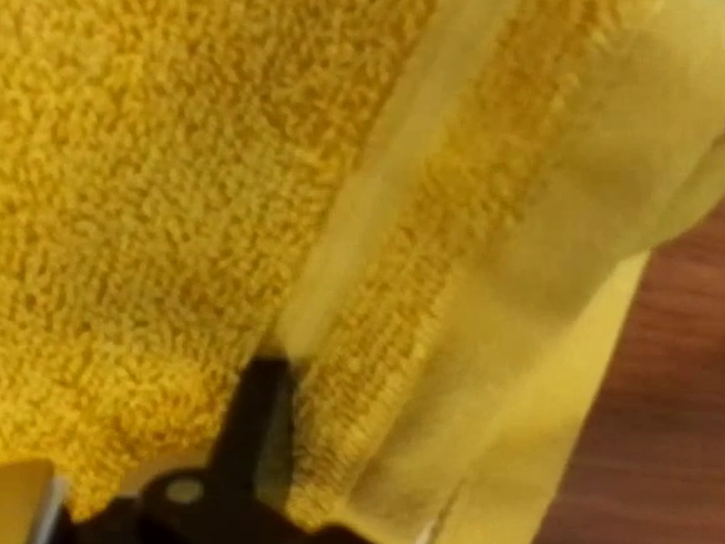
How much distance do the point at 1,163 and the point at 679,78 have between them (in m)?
0.101

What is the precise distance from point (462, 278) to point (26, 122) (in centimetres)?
7.0

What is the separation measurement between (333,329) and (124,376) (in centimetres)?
3.6

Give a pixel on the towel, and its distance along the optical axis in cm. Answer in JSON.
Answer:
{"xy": [55, 168], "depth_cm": 14.1}

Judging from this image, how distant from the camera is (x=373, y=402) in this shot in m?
0.150

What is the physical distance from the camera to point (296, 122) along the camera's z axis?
5.58 inches

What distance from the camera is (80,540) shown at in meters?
0.111

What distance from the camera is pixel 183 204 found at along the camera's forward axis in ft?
0.475

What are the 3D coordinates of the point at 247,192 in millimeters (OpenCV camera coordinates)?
(-18, -13, 145)

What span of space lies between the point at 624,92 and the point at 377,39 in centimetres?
3.7

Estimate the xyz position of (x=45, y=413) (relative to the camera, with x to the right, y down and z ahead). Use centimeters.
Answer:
(-5.3, 2.4, 15.6)

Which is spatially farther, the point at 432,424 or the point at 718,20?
the point at 432,424

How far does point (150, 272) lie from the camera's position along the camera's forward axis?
14.9 cm

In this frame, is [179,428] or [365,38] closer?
[365,38]

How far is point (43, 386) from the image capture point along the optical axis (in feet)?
0.506

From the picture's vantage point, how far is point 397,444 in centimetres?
15.2

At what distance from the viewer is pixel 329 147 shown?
0.144 m
